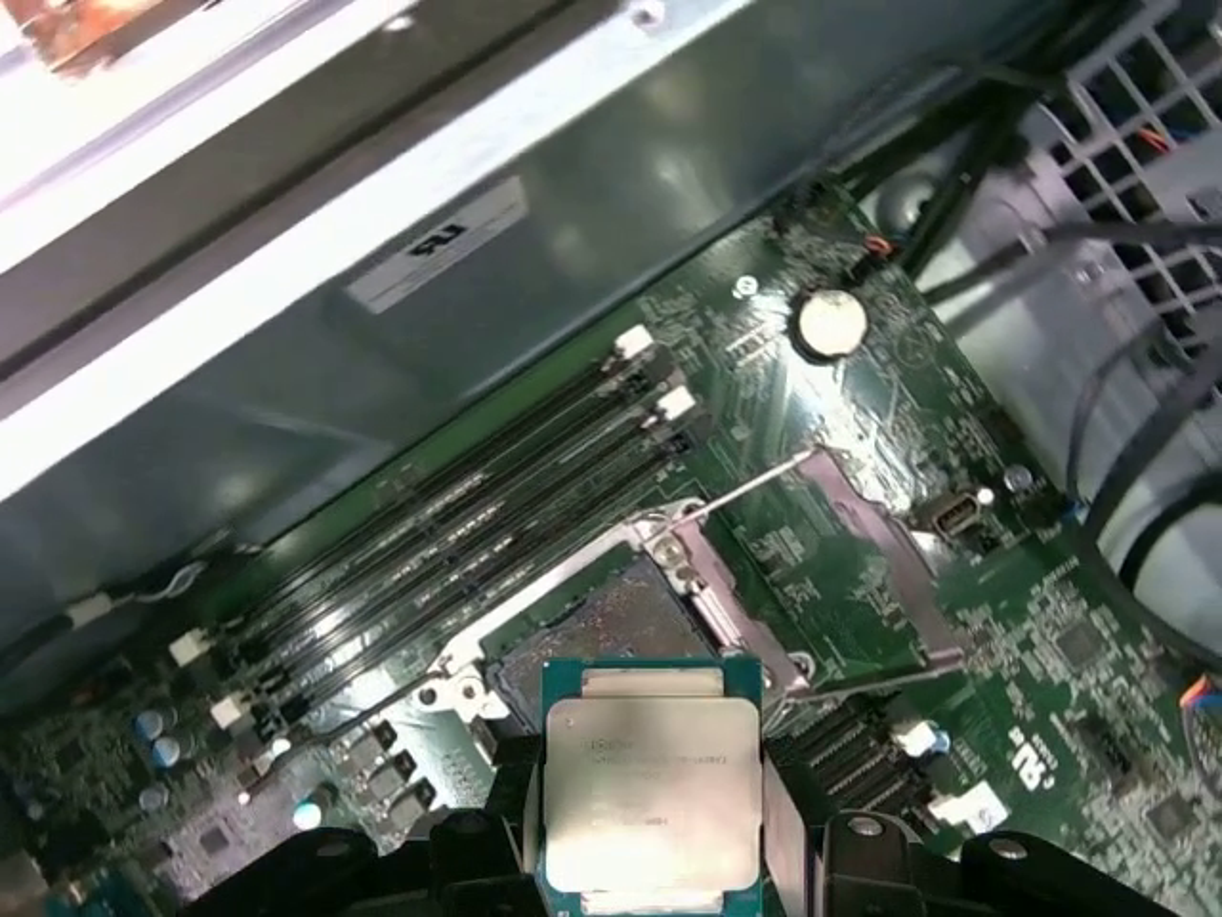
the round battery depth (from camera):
224 millimeters
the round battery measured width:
22 millimeters
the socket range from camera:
220 millimeters
